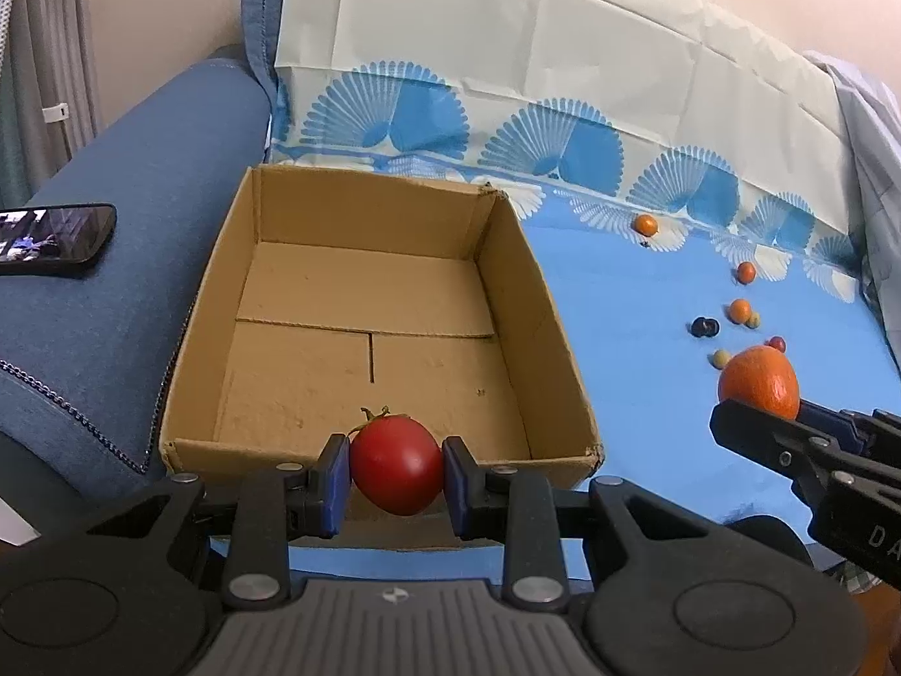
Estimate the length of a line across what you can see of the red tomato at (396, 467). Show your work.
True size ≈ 3.2 cm
Edge pixels: (393, 414), (399, 516)
Apparent size = √((399 − 393)² + (516 − 414)²) = 102 px
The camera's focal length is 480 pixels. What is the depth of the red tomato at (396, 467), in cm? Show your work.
Depth = focal length × true size / apparent size = 480 × 3.2 / 102 = 15.1 cm
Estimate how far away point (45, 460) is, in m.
0.23
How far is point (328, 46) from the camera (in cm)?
65.9
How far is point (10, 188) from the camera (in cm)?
64.1
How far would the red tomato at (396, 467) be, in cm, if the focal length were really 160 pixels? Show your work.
Depth = focal length × true size / apparent size = 160 × 3.2 / 102 = 5.0 cm
